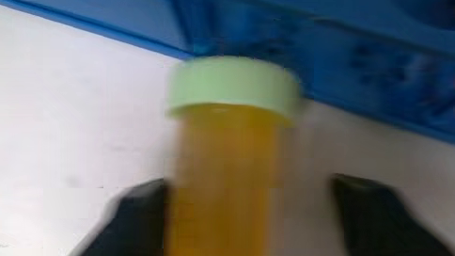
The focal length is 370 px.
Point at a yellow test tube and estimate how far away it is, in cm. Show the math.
Pixel: (233, 104)
Edge pixels: (172, 193), (272, 208)
Size in the image = sqrt((272 - 172)^2 + (208 - 193)^2) = 101 px
True size ≈ 2.6 cm
Depth = focal length * true size / size in the image = 370 * 2.6 / 101 = 9.5 cm
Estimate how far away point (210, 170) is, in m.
0.091
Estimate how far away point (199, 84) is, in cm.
9.2
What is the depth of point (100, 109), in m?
0.125
